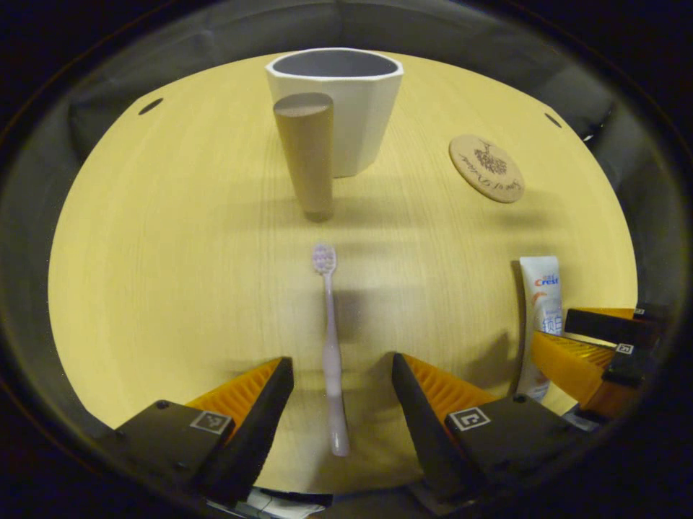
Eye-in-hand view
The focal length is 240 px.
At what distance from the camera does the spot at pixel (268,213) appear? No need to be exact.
161 millimeters.

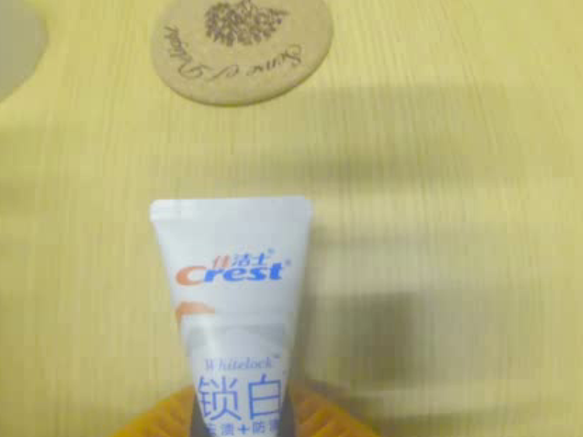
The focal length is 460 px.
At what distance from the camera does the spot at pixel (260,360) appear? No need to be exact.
117 millimeters.

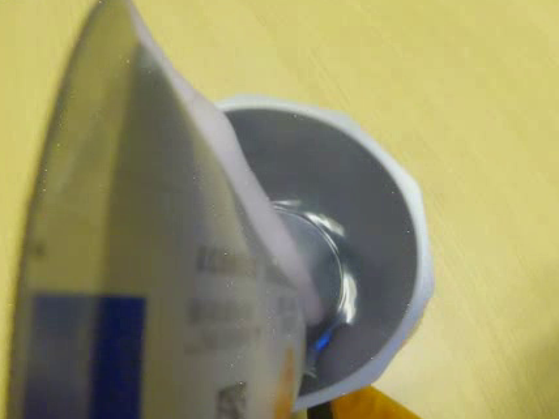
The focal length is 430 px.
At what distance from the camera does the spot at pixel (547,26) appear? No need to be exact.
290 millimeters.

